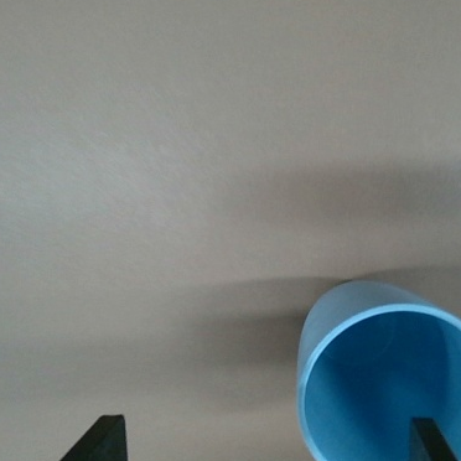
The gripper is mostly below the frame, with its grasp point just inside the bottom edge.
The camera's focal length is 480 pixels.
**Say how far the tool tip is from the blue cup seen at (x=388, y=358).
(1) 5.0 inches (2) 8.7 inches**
(1)

